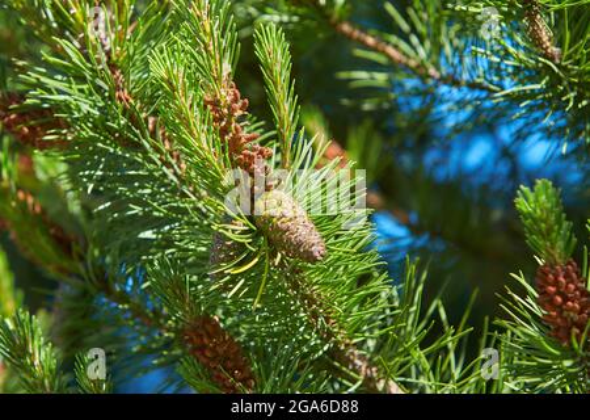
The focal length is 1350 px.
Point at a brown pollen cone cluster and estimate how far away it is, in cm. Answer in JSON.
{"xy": [236, 131], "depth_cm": 63.7}
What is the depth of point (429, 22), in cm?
80.6
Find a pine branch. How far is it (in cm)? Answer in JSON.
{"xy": [278, 85], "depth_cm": 63.1}
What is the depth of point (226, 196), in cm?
63.4
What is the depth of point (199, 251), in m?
0.679
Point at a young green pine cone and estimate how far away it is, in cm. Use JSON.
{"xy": [289, 227], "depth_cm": 62.2}
